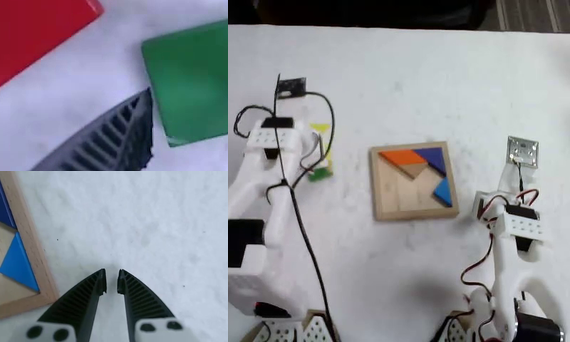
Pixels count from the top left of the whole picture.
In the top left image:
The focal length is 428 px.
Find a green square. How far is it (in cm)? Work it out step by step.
Position in the image: (206, 77)
Opposite edges: (195, 26), (220, 134)
Apparent size = √((220 - 195)² + (134 - 26)²) = 111 px
Real size ≈ 3.6 cm
Distance = focal length · real size / apparent size = 428 · 3.6 / 111 = 13.9 cm
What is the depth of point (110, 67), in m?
0.141
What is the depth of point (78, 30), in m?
0.128
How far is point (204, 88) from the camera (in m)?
0.133
